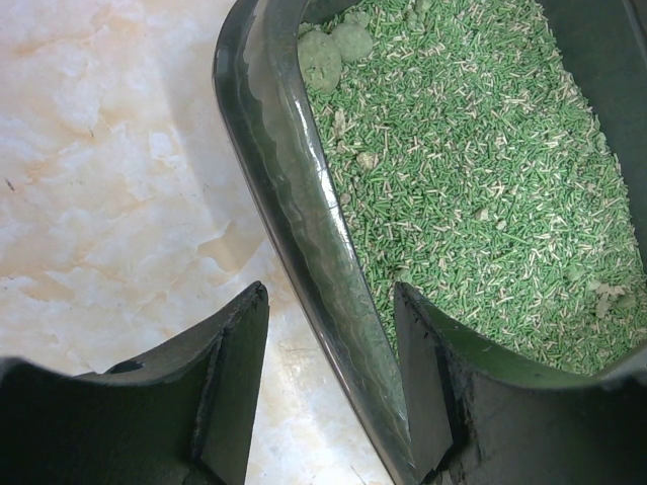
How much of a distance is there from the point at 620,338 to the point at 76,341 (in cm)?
38.0

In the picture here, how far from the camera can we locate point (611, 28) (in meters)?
0.236

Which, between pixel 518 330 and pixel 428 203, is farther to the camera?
pixel 518 330

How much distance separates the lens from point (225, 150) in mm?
258

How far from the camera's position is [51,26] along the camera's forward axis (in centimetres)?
23.8

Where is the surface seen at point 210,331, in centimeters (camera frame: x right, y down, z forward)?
(-2.8, 2.2, 9.7)

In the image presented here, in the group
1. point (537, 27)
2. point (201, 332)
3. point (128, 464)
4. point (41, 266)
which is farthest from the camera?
point (537, 27)

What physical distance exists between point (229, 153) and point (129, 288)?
107 millimetres

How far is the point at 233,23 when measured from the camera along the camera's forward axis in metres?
0.192

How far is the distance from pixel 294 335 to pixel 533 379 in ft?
0.714

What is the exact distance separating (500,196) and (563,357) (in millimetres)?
129

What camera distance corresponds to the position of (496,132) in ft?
0.873

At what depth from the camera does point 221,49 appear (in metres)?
0.195

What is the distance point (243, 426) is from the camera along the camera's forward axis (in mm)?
109

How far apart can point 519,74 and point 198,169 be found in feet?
0.762

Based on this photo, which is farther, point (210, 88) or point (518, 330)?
point (518, 330)

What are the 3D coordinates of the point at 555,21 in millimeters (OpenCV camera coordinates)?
(158, -151, 265)

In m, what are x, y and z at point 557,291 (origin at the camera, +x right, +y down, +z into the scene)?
(0.169, 0.035, 0.281)

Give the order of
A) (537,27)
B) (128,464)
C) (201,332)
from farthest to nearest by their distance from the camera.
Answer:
1. (537,27)
2. (201,332)
3. (128,464)

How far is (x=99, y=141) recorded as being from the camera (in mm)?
245

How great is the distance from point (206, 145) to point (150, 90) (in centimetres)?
4.7

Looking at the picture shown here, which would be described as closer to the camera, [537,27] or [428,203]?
[428,203]

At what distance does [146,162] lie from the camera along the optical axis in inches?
9.84
